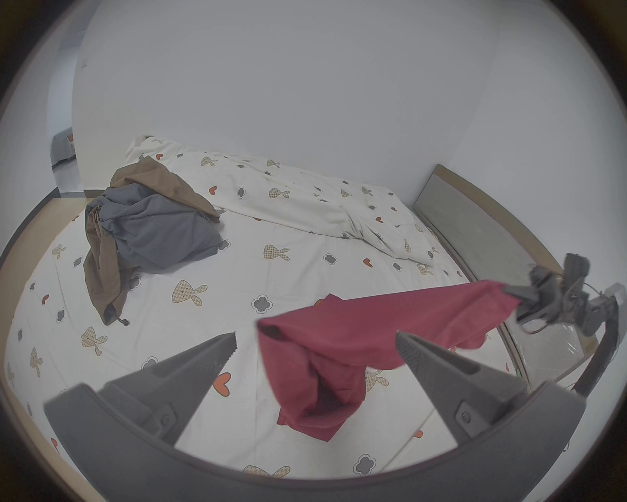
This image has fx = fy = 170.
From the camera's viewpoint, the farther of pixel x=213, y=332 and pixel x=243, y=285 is pixel x=243, y=285.
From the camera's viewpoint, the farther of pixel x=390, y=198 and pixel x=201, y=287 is pixel x=390, y=198.
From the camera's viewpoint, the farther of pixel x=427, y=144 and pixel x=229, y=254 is pixel x=427, y=144.
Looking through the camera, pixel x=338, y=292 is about 46 cm away.
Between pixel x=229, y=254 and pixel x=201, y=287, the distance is 12 cm.
